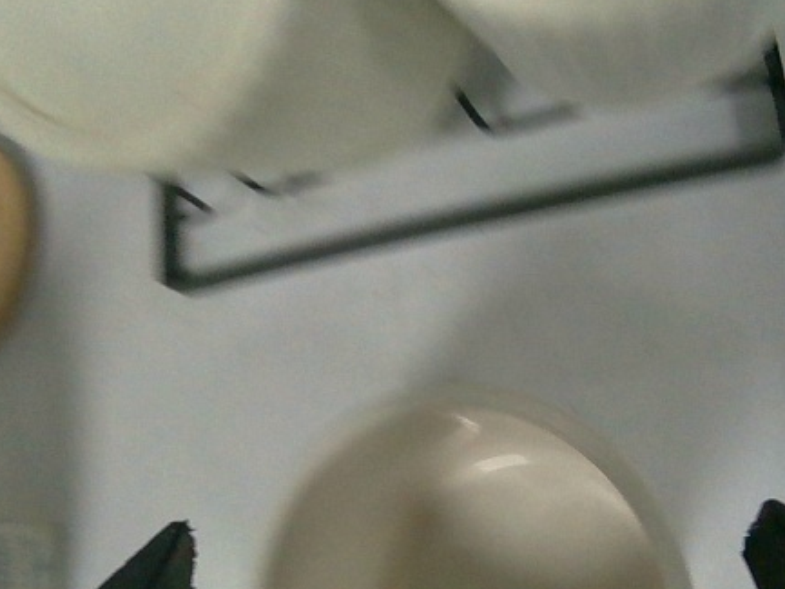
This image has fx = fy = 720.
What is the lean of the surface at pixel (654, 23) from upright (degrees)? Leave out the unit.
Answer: 12
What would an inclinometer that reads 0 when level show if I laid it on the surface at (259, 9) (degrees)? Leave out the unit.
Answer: 85
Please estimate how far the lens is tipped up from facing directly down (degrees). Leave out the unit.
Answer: 25
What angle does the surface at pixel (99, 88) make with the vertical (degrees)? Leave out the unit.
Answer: 61
